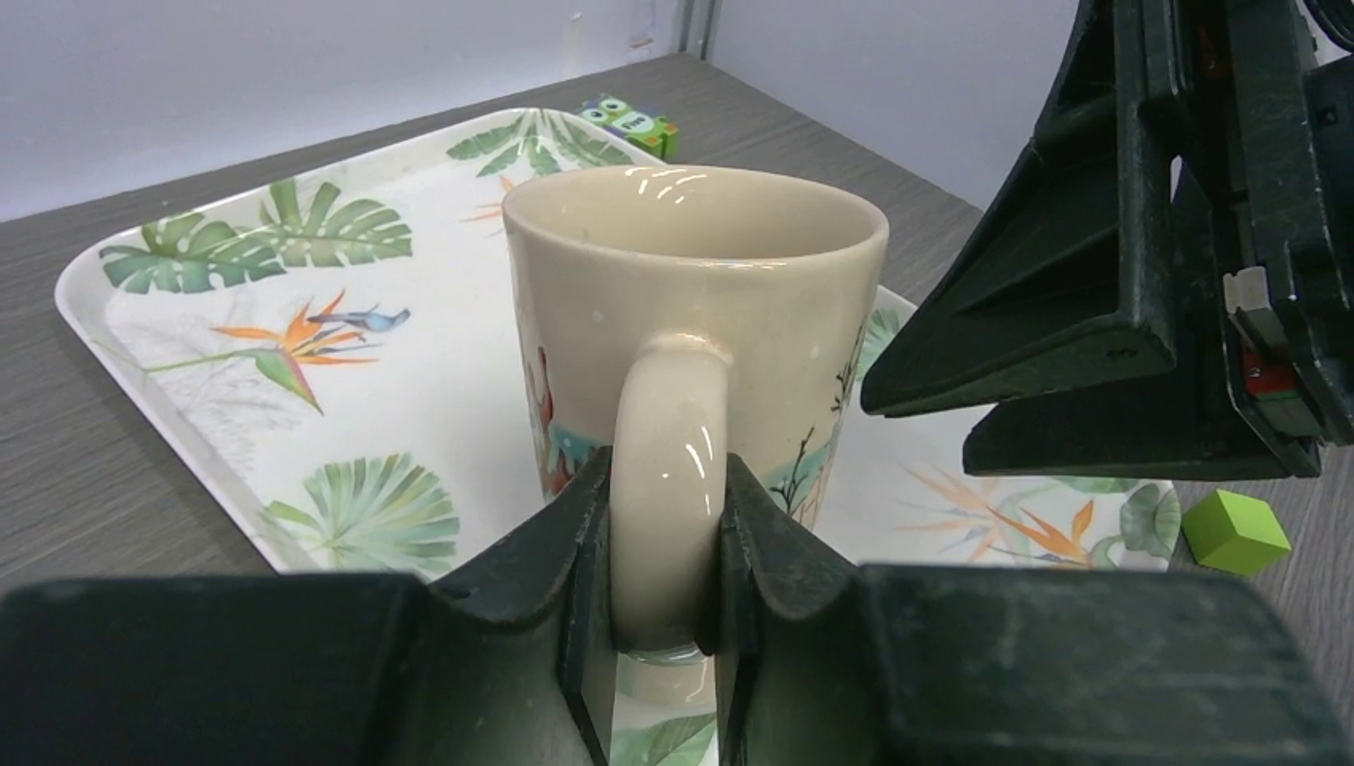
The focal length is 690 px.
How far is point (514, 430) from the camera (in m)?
0.291
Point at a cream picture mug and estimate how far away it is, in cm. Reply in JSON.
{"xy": [698, 270], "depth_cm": 12.6}
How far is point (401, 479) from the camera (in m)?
0.268
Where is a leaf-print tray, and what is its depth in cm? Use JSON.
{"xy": [294, 318], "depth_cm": 31.9}
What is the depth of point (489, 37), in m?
0.503
